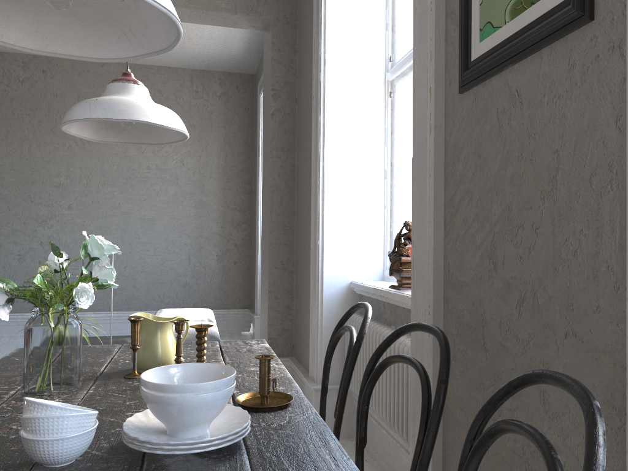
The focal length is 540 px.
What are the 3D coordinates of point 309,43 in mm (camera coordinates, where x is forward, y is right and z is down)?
(3621, -187, -1277)

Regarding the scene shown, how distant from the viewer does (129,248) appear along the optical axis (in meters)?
6.57

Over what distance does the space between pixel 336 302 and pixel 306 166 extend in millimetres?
1008

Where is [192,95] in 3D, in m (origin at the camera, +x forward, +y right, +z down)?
(6.78, -1.81, -1.75)

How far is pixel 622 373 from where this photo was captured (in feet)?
3.08

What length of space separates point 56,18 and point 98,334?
242 inches

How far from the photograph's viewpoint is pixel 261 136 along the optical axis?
6145 mm

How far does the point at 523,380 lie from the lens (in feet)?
3.04

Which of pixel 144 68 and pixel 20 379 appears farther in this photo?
pixel 144 68

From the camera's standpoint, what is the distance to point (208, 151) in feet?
22.4

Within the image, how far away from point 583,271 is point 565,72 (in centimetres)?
40

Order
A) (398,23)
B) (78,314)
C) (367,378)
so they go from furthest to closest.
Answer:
1. (78,314)
2. (398,23)
3. (367,378)

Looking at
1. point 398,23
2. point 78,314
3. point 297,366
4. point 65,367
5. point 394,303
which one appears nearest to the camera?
point 65,367

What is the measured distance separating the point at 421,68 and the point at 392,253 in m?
1.12

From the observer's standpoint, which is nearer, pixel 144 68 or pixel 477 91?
pixel 477 91

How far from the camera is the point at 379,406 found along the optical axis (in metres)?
2.52

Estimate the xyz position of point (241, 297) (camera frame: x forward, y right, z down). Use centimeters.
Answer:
(690, -122, 78)

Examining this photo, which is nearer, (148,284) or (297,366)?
(297,366)

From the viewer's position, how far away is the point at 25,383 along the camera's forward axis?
134 centimetres

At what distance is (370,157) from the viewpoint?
3.20 m

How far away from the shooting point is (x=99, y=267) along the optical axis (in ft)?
4.81

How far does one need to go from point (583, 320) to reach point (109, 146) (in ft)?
21.3

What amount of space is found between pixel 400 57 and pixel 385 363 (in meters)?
2.23
